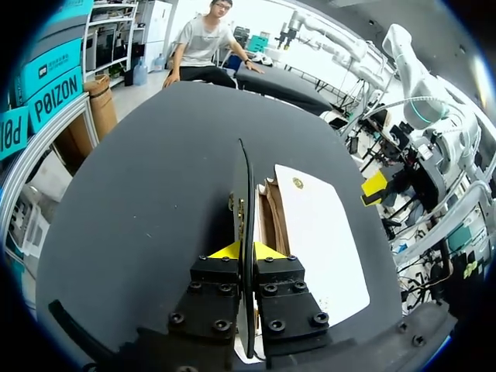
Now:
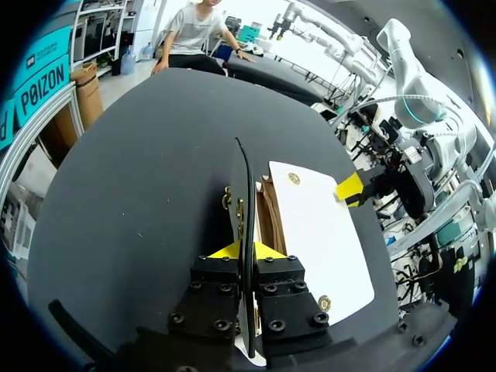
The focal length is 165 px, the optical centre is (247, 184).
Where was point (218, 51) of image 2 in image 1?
[229, 61]
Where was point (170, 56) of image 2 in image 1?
[180, 68]
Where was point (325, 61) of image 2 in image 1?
[334, 68]
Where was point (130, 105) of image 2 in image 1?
[142, 117]
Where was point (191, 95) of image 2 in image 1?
[199, 108]
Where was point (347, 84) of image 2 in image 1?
[356, 91]
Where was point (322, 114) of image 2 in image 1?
[331, 122]
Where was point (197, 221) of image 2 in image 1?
[202, 226]
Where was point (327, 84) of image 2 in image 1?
[337, 92]
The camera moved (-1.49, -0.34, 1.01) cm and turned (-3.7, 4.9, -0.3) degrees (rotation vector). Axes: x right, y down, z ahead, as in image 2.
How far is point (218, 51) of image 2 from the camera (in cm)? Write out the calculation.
Same point in image 1: (229, 61)
Lens distortion: too large to triangulate
Depth ≈ 313.5 cm
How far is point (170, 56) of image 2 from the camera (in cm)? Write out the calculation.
Same point in image 1: (180, 68)
Lens distortion: too large to triangulate
Depth ≈ 94.4 cm
